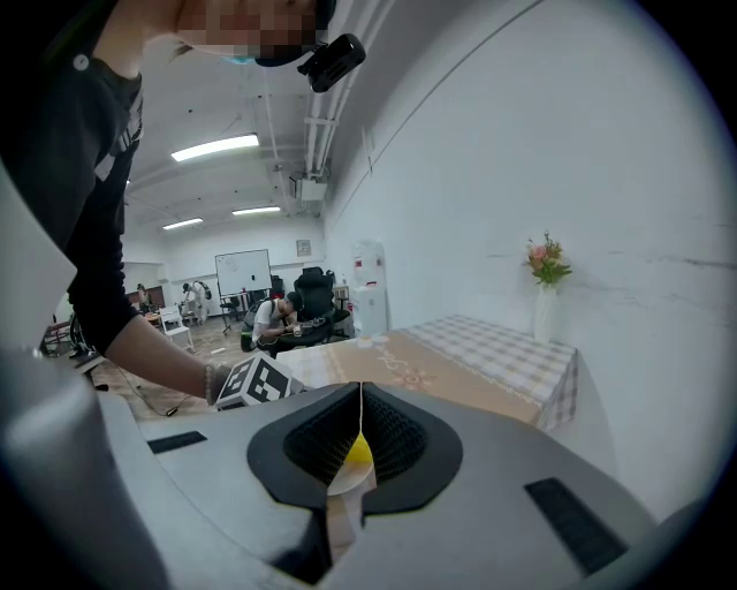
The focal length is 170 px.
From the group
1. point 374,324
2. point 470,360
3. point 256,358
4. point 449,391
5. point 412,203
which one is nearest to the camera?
point 256,358

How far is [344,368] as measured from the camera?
0.516 metres

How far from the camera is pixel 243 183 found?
125.68 inches

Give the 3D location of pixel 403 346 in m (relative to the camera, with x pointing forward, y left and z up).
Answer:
(0.626, -0.144, -0.183)

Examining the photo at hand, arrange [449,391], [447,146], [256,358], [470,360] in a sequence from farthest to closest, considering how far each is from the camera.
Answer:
[447,146]
[470,360]
[449,391]
[256,358]

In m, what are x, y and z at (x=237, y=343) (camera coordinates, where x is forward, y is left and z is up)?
(2.691, 2.308, -0.846)

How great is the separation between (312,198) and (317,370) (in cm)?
419.6

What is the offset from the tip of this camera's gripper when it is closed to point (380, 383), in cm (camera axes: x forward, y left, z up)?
(32.3, -4.8, -17.3)

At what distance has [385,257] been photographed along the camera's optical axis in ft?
5.548

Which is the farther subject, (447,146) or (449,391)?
(447,146)

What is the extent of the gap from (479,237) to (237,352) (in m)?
3.273

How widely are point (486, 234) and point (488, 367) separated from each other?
56.5cm

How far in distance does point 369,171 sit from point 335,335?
2264mm

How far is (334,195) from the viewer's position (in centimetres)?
327.6

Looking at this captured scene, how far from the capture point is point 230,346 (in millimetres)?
2563

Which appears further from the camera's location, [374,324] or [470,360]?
[374,324]

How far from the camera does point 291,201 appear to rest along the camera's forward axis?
4199 mm

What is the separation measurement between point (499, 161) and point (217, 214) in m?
6.152

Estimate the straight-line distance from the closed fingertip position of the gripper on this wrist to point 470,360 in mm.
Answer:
501

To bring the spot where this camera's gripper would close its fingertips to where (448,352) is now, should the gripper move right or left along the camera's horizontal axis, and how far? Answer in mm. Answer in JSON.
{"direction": "right", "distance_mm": 287}

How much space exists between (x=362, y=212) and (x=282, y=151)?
2328mm

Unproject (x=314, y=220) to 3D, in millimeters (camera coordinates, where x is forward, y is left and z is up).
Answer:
(4860, 1501, 2308)

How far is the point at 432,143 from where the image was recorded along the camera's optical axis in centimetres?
80.1

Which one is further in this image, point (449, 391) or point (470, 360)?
point (470, 360)

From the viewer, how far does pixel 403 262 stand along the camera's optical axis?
1381 mm

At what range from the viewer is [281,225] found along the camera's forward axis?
457.3cm

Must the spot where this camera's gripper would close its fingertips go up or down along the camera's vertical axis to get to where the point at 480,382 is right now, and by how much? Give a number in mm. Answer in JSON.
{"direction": "down", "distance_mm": 156}
